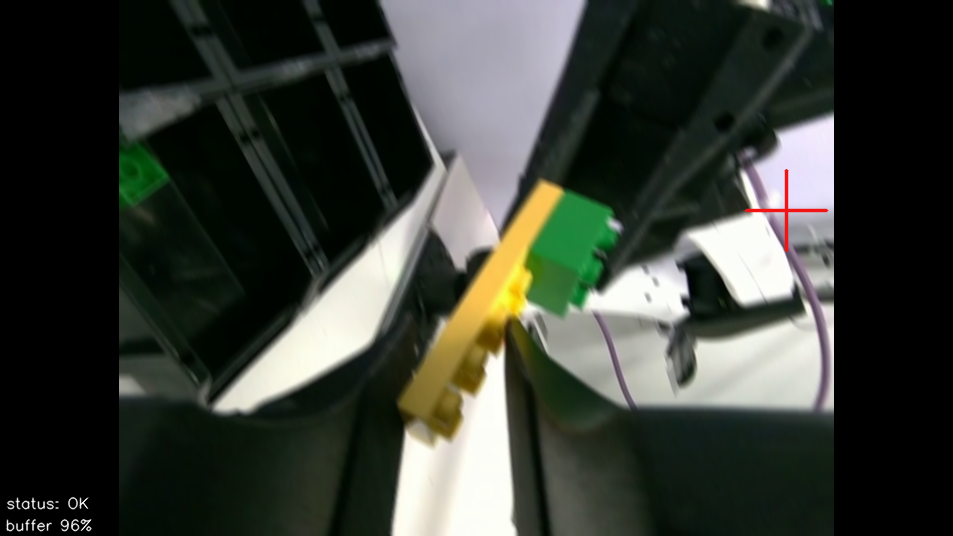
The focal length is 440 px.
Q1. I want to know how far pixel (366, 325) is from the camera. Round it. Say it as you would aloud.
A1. fifty centimetres

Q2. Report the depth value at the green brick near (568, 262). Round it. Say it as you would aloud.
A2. fourteen centimetres

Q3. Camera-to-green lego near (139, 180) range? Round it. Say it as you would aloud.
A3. twenty-seven centimetres

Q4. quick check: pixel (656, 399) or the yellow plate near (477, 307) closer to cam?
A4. the yellow plate near (477, 307)

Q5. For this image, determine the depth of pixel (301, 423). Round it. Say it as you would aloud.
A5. six centimetres

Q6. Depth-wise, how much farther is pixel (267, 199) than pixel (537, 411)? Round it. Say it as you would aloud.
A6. twenty-two centimetres

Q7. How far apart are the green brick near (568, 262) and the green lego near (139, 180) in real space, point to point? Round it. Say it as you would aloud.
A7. twenty-eight centimetres

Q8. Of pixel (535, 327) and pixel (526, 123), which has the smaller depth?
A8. pixel (526, 123)

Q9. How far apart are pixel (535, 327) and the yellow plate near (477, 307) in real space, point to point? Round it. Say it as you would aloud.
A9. ninety-five centimetres

